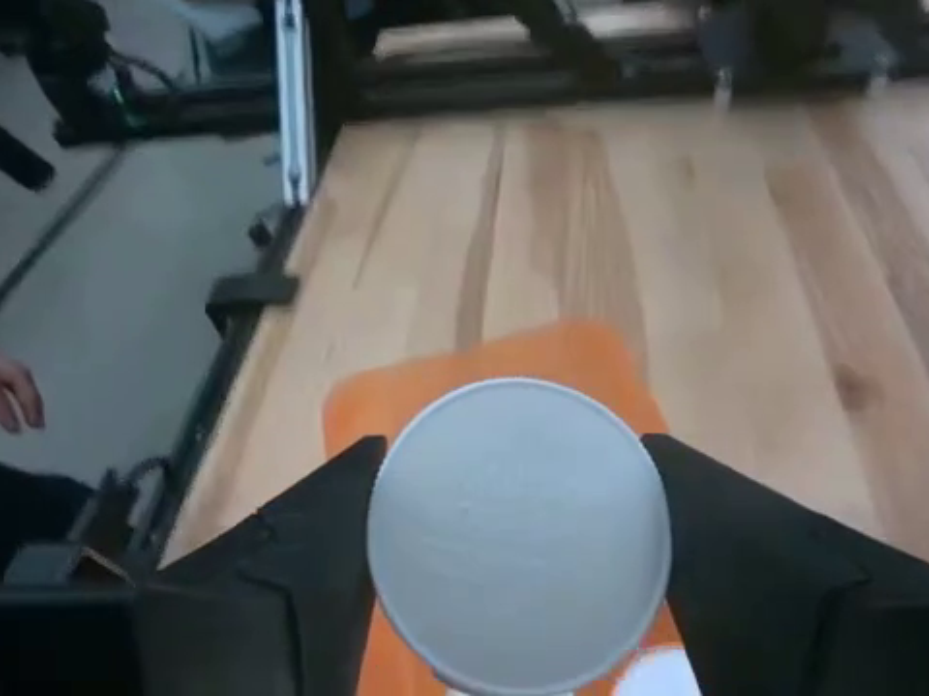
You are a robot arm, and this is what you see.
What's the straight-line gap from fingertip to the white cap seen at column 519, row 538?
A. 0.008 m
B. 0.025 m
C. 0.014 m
B

